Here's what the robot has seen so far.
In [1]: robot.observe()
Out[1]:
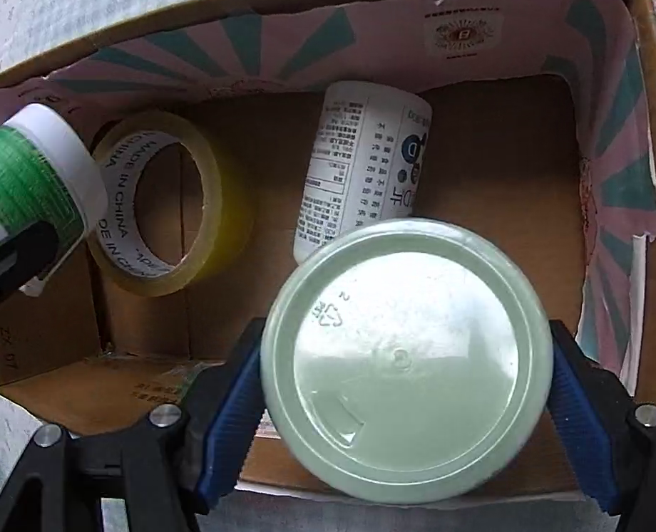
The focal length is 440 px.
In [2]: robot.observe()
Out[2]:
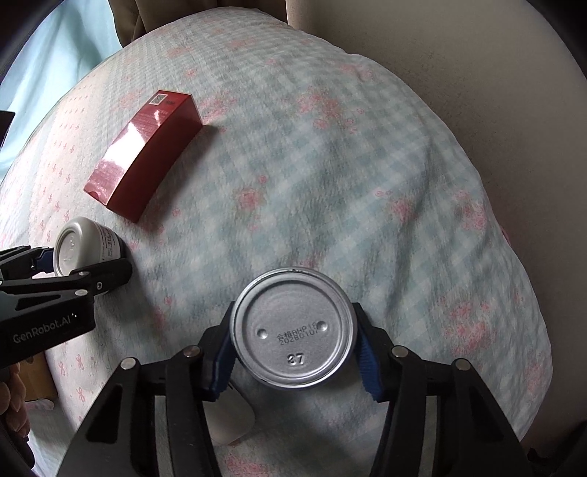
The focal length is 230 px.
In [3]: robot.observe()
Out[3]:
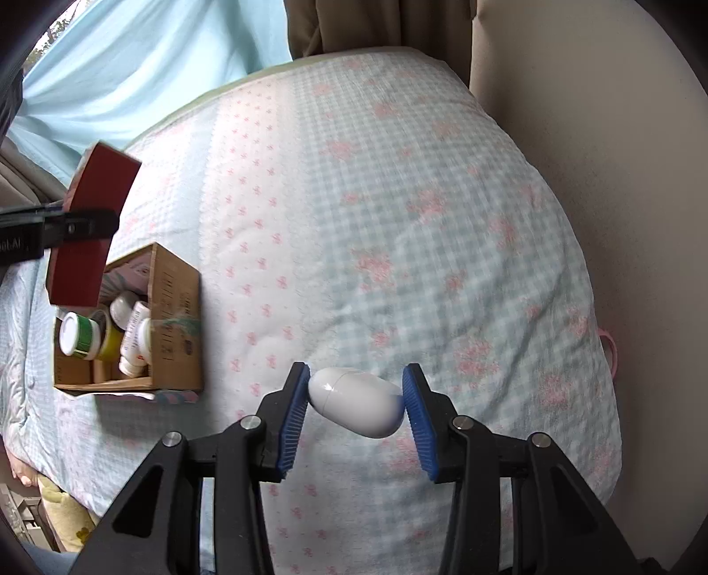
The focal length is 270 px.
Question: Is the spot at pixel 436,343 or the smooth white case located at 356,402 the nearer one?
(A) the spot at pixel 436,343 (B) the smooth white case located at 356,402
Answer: B

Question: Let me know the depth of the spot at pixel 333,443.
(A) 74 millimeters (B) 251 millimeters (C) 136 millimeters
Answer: B

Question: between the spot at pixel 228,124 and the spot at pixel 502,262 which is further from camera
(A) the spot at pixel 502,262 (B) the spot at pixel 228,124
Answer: B

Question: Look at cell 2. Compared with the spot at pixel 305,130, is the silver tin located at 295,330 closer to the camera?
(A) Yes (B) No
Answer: A

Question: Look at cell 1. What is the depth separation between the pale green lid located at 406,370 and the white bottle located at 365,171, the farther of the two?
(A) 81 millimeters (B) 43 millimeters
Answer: A

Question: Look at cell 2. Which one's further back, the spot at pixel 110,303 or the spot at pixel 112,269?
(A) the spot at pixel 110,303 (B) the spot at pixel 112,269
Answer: A

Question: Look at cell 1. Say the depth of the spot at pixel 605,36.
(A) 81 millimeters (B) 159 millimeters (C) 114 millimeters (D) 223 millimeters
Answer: C

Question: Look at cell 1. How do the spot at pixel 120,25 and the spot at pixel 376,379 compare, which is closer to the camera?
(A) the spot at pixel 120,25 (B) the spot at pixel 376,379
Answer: B

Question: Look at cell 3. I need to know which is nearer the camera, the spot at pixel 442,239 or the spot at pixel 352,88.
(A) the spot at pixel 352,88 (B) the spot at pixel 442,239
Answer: B

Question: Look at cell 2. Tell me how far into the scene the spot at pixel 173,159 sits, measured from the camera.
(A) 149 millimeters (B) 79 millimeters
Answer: A

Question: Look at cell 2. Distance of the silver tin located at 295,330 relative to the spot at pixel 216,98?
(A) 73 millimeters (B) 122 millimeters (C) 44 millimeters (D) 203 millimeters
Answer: D

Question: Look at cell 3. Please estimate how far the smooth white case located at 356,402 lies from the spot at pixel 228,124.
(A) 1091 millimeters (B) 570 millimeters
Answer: B

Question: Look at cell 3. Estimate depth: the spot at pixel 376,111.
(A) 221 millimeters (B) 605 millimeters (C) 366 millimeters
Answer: C

